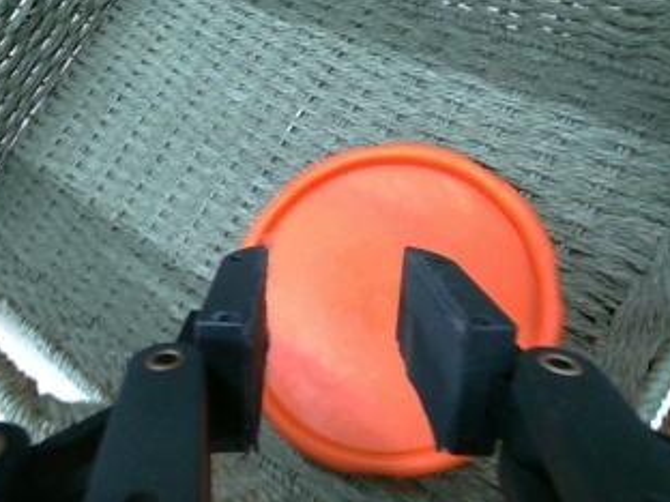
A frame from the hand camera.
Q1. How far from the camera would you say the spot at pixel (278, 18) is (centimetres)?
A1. ~29.3 cm

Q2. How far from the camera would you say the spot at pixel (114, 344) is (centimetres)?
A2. ~24.9 cm

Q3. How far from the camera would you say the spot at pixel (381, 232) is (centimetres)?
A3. ~22.5 cm

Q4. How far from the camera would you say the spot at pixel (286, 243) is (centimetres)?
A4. ~23.4 cm

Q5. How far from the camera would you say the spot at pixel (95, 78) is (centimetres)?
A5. ~31.6 cm

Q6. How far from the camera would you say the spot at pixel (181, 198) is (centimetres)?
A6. ~27.6 cm

